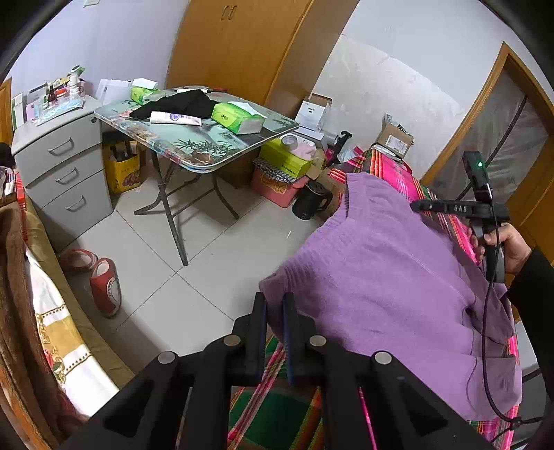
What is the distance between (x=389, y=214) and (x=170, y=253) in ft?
2.861

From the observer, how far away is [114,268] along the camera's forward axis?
70.3 cm

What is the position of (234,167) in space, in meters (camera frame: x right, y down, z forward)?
(-0.236, -0.440, 1.179)

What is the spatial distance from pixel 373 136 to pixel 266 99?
75.9 centimetres

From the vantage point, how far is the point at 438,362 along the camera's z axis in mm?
121

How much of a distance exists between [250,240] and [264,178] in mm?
410

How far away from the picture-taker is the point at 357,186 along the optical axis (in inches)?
10.61

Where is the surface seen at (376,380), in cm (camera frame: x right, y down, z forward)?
(3.3, 4.5, 5.2)

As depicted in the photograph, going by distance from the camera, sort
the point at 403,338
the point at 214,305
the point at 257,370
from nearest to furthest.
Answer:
the point at 257,370, the point at 403,338, the point at 214,305

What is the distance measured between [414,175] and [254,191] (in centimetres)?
109.2

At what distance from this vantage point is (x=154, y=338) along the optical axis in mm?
624

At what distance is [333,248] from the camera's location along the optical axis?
6.52 inches

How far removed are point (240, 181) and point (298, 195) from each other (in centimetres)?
36.5

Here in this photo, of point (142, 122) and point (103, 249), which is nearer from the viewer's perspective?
point (142, 122)

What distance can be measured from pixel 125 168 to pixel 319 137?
112.9 centimetres

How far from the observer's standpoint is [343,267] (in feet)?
0.512

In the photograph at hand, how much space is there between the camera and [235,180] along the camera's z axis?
1.238 meters

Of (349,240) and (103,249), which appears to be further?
(103,249)

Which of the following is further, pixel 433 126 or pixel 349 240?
pixel 433 126

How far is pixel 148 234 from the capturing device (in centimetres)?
87.1

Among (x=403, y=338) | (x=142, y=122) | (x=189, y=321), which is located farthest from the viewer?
(x=189, y=321)

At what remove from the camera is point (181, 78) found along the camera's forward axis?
0.940 meters

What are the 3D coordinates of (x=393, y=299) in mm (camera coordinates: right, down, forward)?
(95, 46, 147)
